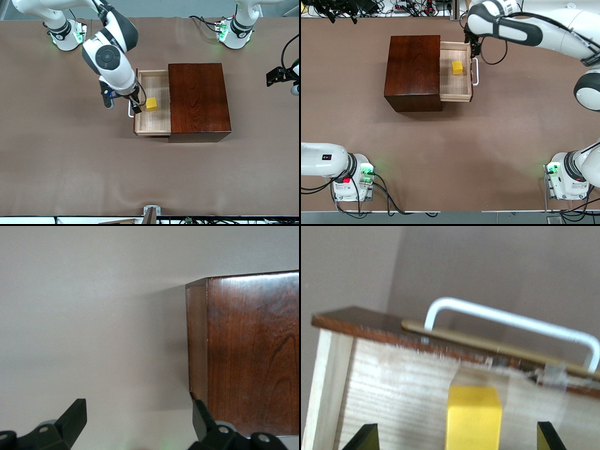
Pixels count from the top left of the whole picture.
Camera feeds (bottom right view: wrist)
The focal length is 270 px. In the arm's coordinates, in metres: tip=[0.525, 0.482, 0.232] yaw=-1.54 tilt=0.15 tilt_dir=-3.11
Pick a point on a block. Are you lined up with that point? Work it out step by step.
Block: at (474, 421)
Spot straight below the gripper: (466, 328)
Gap right in the image ≈ 0.010 m
Gap up in the image ≈ -0.039 m
Image right, in the arm's axes = (cos(yaw), sin(yaw)) = (cos(-1.54), sin(-1.54)) = (0.031, -1.000)
Image up, in the arm's axes = (-sin(yaw), cos(yaw)) = (1.000, 0.031)
Move = gap right · image right + gap up · image up = 0.010 · (0.031, -1.000) + (-0.039) · (1.000, 0.031) = (-0.039, -0.011) m
Goal = tip + move = (0.525, 0.482) + (-0.039, -0.011) = (0.486, 0.471) m
Distance to move = √((-0.039)² + (-0.011)²) = 0.041 m
Lined up (within 0.02 m)? 0.041 ≥ 0.02, so no
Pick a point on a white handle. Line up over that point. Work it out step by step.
White handle: at (513, 321)
Spot straight below the gripper: (466, 328)
Gap right in the image ≈ 0.045 m
Gap up in the image ≈ 0.045 m
Image right, in the arm's axes = (cos(yaw), sin(yaw)) = (cos(-1.54), sin(-1.54)) = (0.031, -1.000)
Image up, in the arm's axes = (-sin(yaw), cos(yaw)) = (1.000, 0.031)
Move = gap right · image right + gap up · image up = 0.045 · (0.031, -1.000) + 0.045 · (1.000, 0.031) = (0.046, -0.044) m
Goal = tip + move = (0.525, 0.482) + (0.046, -0.044) = (0.571, 0.438) m
Distance to move = √(0.046² + (-0.044)²) = 0.064 m
Lined up before moving (within 0.02 m)? 0.064 ≥ 0.02, so no
